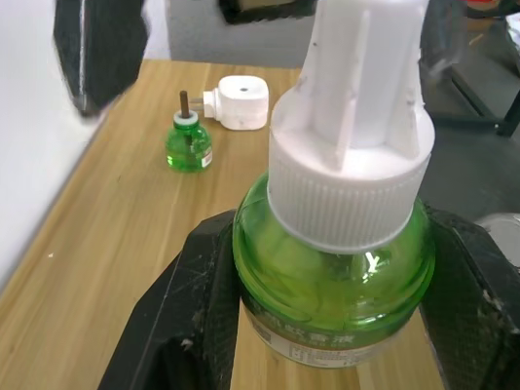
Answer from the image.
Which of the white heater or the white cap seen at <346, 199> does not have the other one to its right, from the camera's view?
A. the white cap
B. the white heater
A. the white cap

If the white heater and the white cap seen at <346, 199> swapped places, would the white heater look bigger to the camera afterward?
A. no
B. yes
B. yes

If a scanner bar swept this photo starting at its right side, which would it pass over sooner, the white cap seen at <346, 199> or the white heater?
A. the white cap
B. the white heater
A. the white cap

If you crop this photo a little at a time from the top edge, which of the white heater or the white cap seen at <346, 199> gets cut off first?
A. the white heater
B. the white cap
A. the white heater

